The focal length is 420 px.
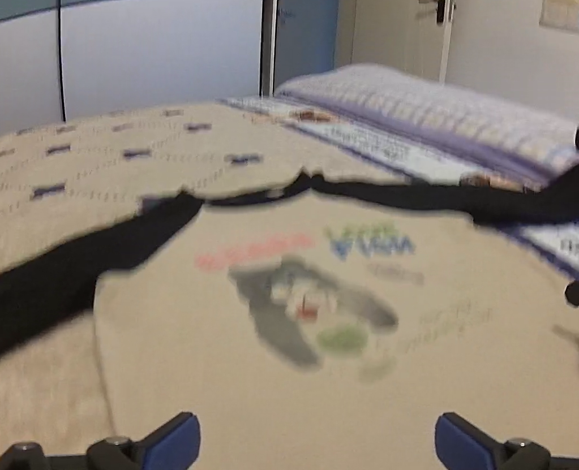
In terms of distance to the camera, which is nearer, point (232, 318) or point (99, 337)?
point (99, 337)

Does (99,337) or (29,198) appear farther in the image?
(29,198)

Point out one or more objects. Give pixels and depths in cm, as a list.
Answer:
- beige shirt (321,372): 22.9 cm

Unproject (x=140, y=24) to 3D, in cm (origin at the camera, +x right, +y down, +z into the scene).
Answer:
(-61.1, -89.0, 151.6)

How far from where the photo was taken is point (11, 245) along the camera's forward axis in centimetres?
38.9

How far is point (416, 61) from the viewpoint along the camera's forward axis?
210.8 cm

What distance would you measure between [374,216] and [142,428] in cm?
32.2

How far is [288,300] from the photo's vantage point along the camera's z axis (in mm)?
297

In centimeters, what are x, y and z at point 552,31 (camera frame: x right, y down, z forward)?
(112.1, -98.2, 147.4)

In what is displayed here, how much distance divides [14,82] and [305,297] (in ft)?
5.611

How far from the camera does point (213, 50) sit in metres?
1.697

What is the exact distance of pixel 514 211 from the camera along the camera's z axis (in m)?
0.463

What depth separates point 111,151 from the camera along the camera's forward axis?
752 mm

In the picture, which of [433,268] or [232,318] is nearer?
[232,318]

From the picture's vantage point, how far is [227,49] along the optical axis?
1.722 meters

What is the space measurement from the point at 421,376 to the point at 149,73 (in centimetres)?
172.4

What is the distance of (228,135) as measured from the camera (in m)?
0.837

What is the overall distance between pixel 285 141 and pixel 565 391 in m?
0.659
